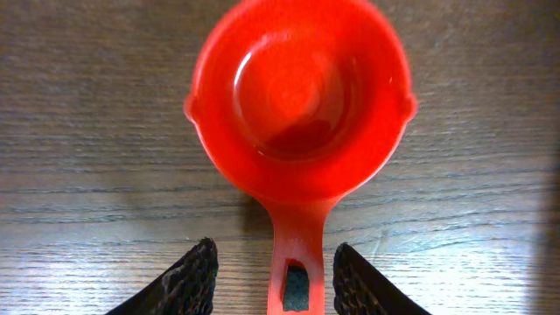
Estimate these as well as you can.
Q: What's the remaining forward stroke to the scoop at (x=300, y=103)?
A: Something like 1.2 in.
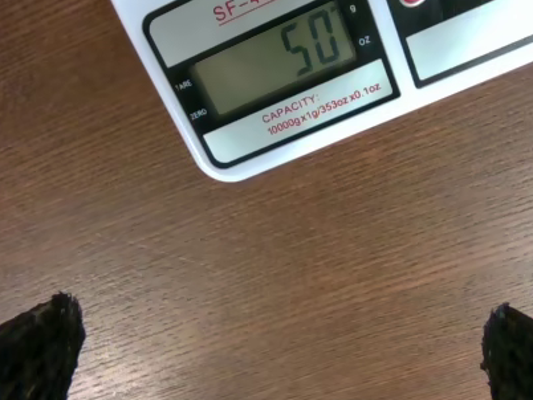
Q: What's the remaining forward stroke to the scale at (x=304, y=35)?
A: Something like 2.9 in.
